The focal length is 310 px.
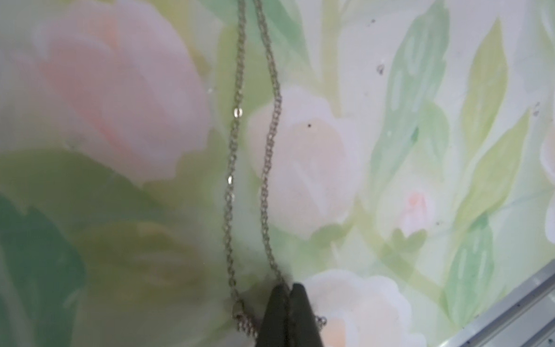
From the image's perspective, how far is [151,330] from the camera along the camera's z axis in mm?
91

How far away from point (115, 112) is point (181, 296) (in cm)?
4.8

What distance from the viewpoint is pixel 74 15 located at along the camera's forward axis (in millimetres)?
63

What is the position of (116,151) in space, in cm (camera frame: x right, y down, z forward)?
(-3.7, -0.5, 7.4)

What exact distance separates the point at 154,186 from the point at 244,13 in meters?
0.045

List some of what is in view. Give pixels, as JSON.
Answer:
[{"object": "fine chain", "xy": [238, 111]}]

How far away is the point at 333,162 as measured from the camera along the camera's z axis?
3.79 inches

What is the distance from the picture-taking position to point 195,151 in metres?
0.080

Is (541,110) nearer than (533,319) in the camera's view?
Yes

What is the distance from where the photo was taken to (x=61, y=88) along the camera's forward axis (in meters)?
0.066

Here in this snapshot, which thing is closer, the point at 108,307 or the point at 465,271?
the point at 108,307

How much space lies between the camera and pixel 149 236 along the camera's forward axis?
0.271 ft

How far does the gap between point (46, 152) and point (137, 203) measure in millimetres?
21

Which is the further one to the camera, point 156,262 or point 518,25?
point 518,25

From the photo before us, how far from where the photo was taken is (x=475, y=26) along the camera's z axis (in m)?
0.102

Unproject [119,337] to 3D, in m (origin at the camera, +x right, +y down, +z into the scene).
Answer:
(-0.040, 0.038, 0.088)

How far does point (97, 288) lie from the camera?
8.2 cm

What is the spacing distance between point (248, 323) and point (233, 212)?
0.034m
